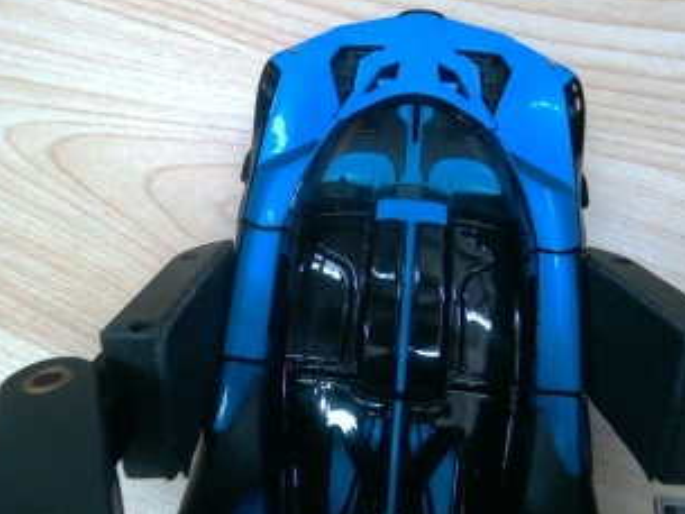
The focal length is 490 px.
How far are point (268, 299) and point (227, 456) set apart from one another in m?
0.025

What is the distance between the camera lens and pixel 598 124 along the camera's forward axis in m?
0.122

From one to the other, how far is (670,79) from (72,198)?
0.518 feet

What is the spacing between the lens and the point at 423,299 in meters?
0.077

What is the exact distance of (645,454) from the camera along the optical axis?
0.069 metres

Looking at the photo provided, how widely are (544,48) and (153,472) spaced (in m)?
0.135

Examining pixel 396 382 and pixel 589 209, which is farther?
pixel 589 209

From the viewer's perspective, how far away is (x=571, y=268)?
0.262 ft

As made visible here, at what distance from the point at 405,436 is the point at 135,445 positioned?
3.9cm

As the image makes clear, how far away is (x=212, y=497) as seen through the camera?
71 mm

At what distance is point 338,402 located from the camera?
0.076m

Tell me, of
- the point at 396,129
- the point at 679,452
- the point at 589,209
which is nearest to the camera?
the point at 679,452

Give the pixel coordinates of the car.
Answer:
(412, 263)

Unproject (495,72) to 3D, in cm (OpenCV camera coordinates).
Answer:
(2.9, -3.4, 9.0)

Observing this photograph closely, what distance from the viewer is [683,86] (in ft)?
0.408

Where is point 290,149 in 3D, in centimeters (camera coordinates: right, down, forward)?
(-0.9, -1.9, 8.7)

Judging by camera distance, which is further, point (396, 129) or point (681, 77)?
point (681, 77)

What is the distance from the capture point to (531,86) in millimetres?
89
